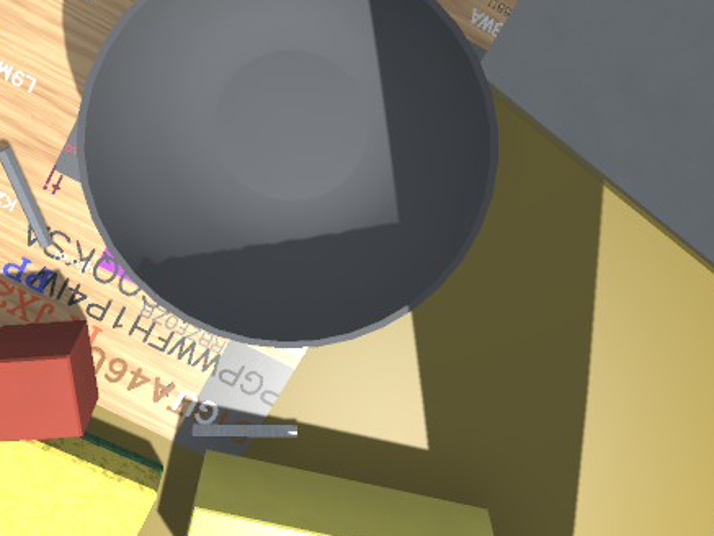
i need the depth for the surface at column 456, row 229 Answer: 17.4 inches.
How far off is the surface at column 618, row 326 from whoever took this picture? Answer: 19.9 inches.
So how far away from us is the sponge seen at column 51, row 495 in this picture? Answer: 19.7 inches.
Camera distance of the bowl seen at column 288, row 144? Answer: 18.3 inches.
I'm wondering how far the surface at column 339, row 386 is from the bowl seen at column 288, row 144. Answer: 4.6 inches.
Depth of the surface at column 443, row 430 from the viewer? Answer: 20.5 inches.
